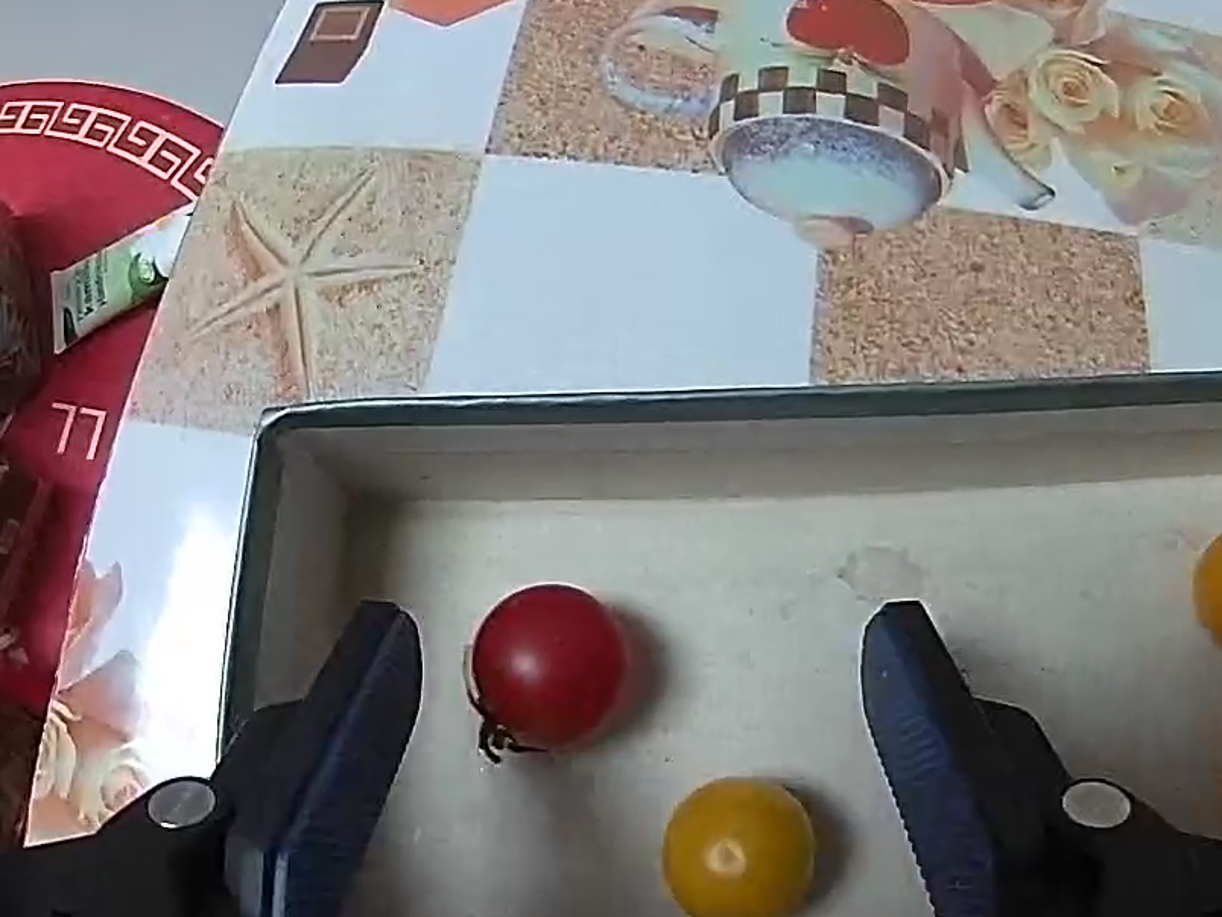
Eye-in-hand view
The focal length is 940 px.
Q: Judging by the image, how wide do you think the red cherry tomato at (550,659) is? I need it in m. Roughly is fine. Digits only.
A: 0.02
